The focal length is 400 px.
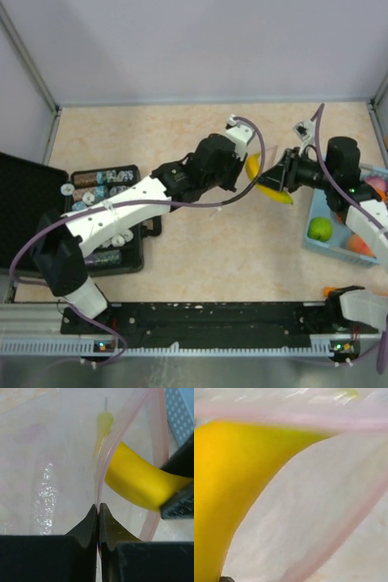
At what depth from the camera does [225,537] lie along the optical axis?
0.424 feet

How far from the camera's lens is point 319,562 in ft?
1.142

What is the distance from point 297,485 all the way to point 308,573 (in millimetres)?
79

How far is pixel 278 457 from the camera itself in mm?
135

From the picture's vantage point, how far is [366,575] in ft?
1.081

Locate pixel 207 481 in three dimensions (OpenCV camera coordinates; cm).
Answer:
(-2.6, -0.1, 12.5)

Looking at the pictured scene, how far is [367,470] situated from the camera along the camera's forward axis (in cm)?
36.0

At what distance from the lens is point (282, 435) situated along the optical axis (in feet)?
0.446

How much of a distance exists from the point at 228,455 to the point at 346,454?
253 millimetres

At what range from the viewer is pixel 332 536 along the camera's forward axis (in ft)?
1.151

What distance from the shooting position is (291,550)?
362mm

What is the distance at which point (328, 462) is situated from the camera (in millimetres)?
376

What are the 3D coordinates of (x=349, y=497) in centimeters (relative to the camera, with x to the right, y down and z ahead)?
(4.6, 1.2, 35.7)

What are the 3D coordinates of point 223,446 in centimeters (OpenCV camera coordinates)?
(-2.2, -1.3, 12.9)

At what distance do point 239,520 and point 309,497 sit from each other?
24.0 cm
